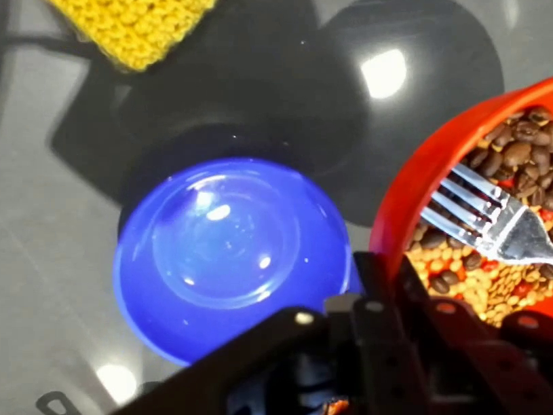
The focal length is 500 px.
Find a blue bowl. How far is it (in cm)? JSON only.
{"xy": [235, 248], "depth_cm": 33.3}
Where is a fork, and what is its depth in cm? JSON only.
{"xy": [503, 230], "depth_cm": 19.0}
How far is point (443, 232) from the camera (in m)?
0.195
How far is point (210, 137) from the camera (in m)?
0.303
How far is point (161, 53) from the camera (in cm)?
26.4
